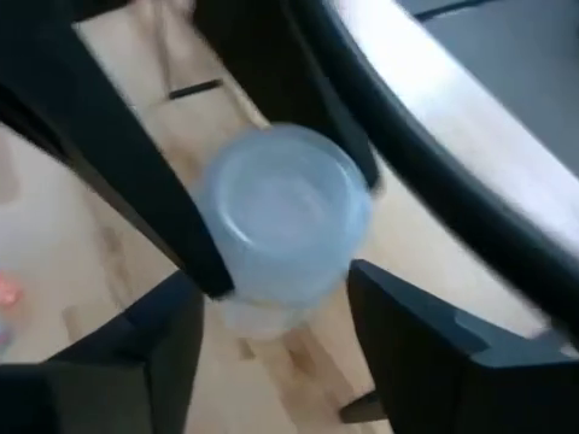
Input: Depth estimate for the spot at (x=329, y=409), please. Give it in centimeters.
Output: 32.4 cm
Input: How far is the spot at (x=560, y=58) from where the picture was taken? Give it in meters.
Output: 2.163 m
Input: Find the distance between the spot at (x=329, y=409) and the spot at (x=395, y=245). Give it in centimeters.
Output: 16.5 cm
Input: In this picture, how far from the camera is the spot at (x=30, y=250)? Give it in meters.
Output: 0.336 m
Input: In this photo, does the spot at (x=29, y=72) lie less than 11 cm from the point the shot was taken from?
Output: Yes
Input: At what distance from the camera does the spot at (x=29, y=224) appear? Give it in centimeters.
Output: 34.8 cm
